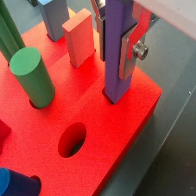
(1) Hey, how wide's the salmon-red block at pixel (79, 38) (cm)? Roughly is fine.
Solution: Around 4 cm
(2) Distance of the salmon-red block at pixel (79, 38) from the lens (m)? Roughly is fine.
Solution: Around 0.18 m
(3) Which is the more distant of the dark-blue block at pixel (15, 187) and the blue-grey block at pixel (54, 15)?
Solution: The blue-grey block
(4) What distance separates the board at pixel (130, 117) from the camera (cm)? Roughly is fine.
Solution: Around 17 cm
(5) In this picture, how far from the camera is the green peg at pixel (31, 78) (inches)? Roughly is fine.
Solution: Around 6 in
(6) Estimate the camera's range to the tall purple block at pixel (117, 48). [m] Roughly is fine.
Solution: Around 0.13 m
